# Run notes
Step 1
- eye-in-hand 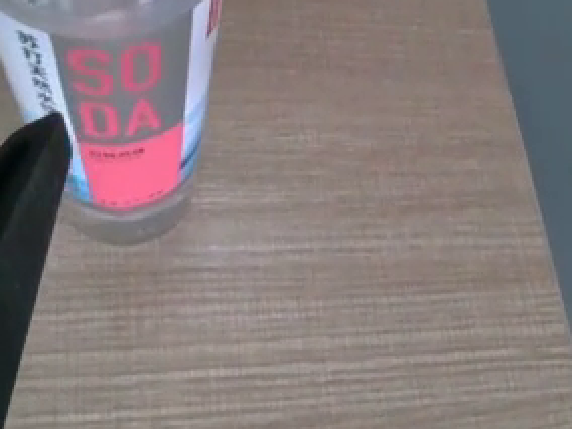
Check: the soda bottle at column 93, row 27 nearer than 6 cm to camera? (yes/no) no
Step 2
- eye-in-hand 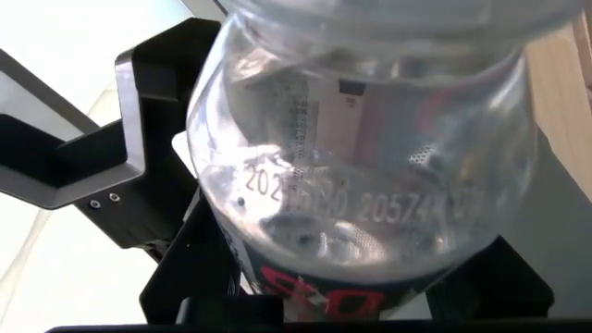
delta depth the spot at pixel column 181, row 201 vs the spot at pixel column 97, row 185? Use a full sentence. The camera's distance to the spot at pixel column 181, row 201 is greater than its distance to the spot at pixel column 97, row 185 by 3.8 cm.
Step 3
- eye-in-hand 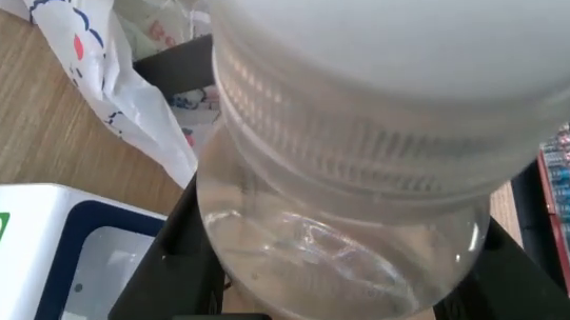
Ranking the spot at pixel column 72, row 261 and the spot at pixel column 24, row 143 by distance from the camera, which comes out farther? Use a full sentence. In this photo, of the spot at pixel column 72, row 261 and the spot at pixel column 24, row 143, the more distant one is the spot at pixel column 24, row 143.
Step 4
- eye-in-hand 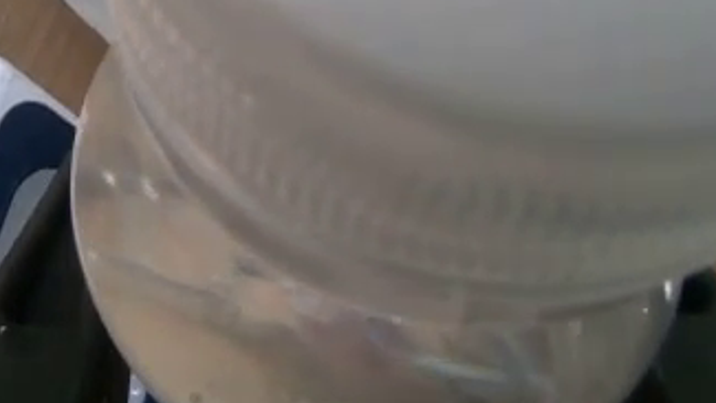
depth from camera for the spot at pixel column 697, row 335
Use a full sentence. The camera sees the spot at pixel column 697, row 335 at a depth of 8.9 cm.
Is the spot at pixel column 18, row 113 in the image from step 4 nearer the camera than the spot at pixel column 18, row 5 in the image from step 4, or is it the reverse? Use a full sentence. Of the spot at pixel column 18, row 113 in the image from step 4 and the spot at pixel column 18, row 5 in the image from step 4, the one in front from the camera's view is the spot at pixel column 18, row 113 in the image from step 4.
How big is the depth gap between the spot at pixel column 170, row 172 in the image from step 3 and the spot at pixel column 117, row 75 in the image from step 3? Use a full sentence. The extra depth of the spot at pixel column 170, row 172 in the image from step 3 over the spot at pixel column 117, row 75 in the image from step 3 is 3.2 cm.
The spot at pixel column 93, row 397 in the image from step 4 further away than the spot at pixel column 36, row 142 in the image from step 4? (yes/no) no
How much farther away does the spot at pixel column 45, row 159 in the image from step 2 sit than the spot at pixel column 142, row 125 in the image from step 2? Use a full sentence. From the viewpoint, the spot at pixel column 45, row 159 in the image from step 2 is farther than the spot at pixel column 142, row 125 in the image from step 2 by approximately 4.7 cm.
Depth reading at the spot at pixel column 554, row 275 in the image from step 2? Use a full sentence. The camera is separated from the spot at pixel column 554, row 275 in the image from step 2 by 107.1 cm.
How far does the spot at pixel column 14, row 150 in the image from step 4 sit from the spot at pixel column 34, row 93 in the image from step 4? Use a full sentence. The vector from the spot at pixel column 34, row 93 in the image from step 4 to the spot at pixel column 14, row 150 in the image from step 4 has a length of 1.5 cm.
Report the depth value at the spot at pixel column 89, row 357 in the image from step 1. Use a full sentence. Measured from the camera, the spot at pixel column 89, row 357 in the image from step 1 is 24.2 cm away.
